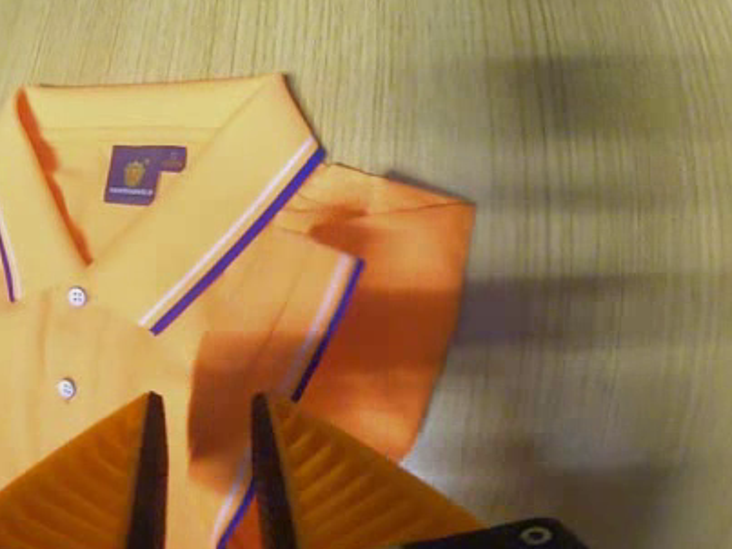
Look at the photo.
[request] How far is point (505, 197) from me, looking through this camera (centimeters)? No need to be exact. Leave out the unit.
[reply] 21
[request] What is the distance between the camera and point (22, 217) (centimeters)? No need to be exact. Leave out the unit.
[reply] 24
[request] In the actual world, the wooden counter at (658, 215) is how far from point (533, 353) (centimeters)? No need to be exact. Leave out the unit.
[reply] 7
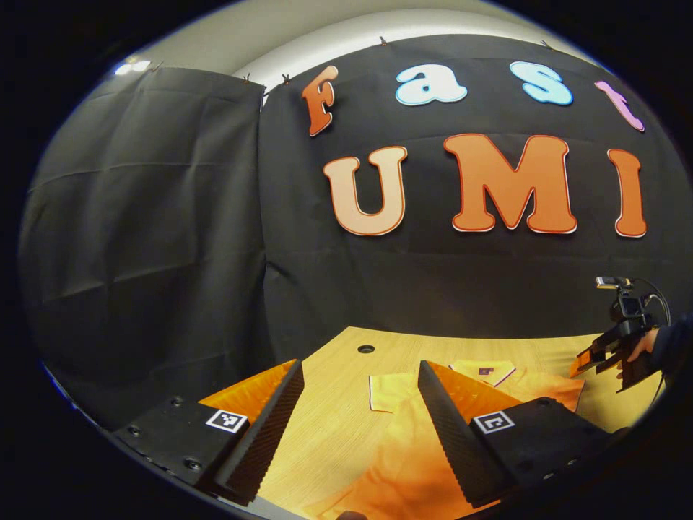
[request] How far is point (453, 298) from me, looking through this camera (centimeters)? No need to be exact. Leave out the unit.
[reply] 66
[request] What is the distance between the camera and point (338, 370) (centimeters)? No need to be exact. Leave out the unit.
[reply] 58
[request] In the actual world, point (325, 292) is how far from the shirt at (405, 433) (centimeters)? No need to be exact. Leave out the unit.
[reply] 63
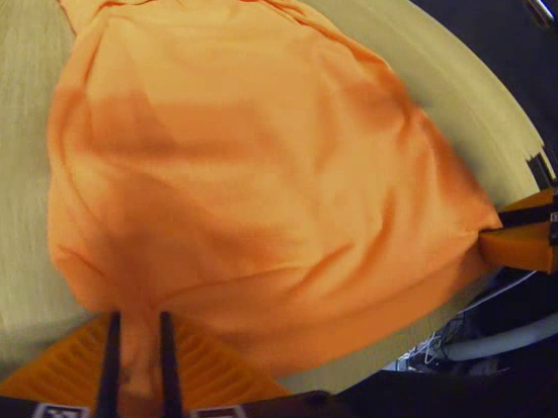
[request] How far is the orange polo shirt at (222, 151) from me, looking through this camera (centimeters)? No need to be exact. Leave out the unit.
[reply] 19
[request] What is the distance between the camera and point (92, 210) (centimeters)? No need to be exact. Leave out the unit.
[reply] 14
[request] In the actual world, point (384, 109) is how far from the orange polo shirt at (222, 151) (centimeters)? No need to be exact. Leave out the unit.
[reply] 16
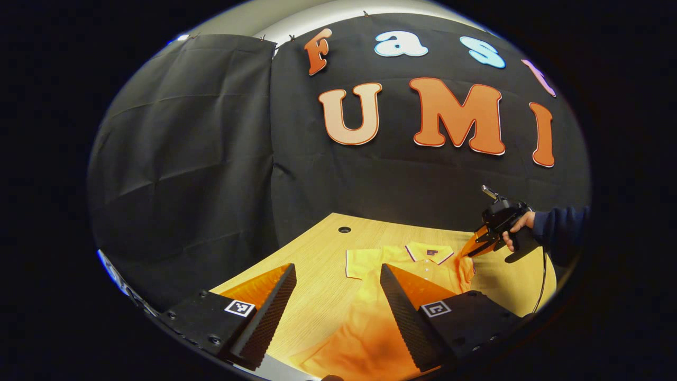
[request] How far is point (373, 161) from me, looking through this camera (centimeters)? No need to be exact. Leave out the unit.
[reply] 69
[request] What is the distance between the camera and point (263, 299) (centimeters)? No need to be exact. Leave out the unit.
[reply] 8
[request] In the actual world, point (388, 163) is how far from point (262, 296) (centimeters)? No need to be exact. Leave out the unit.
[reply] 67
